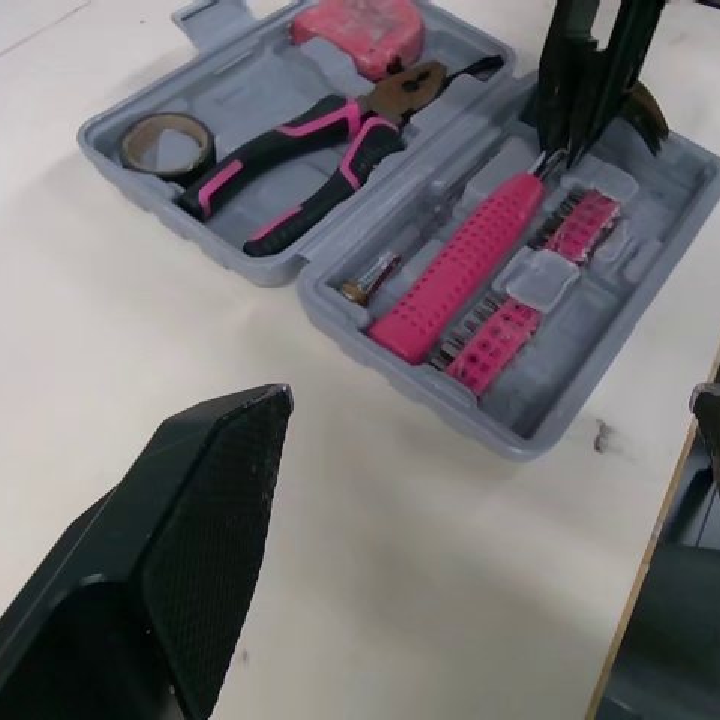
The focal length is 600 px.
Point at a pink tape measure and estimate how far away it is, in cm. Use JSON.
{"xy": [353, 27], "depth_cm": 31.8}
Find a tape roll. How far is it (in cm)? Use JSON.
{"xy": [167, 143], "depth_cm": 27.3}
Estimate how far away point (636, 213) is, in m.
0.285
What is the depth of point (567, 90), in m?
0.254
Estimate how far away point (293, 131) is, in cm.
27.7
